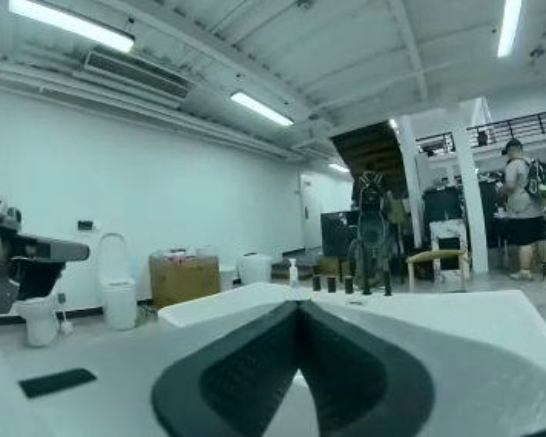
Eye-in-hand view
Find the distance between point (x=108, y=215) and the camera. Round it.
The distance between the camera and point (x=108, y=215) comes out to 9 feet.
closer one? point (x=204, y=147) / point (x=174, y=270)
Of point (x=174, y=270) and point (x=204, y=147), the one nearer the lens is point (x=174, y=270).
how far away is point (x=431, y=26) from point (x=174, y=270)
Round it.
In the real scene, point (x=174, y=270) and point (x=431, y=26) are separated by 13 feet, point to point.
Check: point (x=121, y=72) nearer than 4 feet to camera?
No
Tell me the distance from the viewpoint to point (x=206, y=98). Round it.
The picture puts point (x=206, y=98) at a depth of 10 feet.
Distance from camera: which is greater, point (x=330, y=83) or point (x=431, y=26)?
As for point (x=330, y=83) and point (x=431, y=26), the farther away is point (x=330, y=83).
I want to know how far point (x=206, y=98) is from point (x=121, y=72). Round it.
The segment joining point (x=206, y=98) and point (x=121, y=72) has a length of 4 feet.
